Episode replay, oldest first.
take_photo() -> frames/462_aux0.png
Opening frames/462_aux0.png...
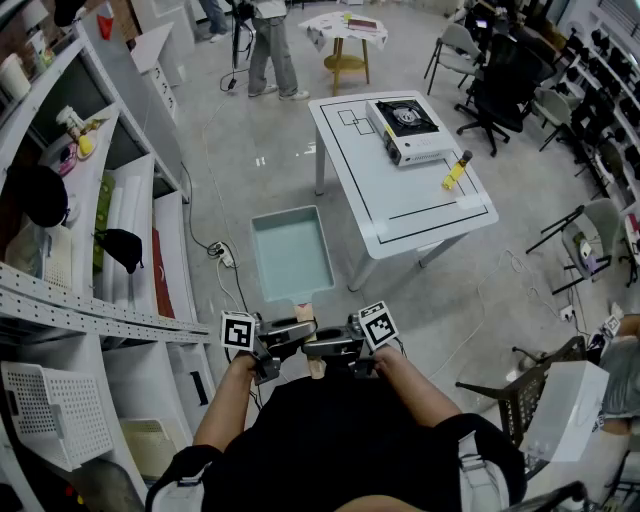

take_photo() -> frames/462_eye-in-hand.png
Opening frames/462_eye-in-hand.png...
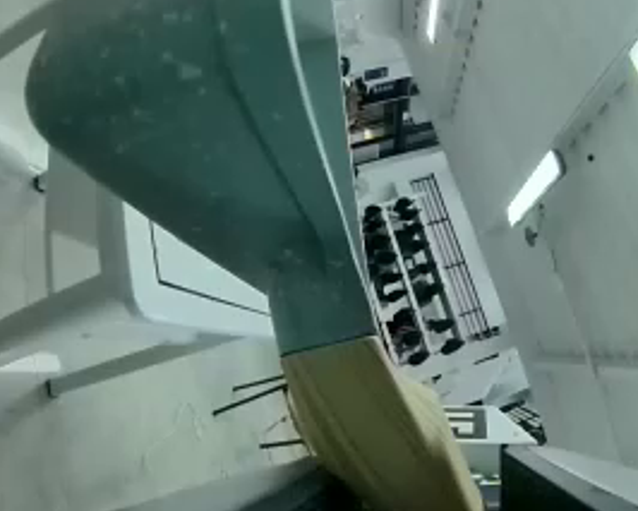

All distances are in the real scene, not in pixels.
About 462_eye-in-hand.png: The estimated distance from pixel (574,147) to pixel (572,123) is 37 cm.
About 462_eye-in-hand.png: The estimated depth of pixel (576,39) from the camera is 199 cm.
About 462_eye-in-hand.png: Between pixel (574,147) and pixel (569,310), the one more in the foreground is pixel (574,147).
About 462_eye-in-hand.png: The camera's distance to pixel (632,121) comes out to 170 cm.
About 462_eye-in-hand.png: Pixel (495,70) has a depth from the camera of 340 cm.
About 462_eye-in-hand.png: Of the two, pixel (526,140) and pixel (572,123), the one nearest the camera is pixel (572,123).
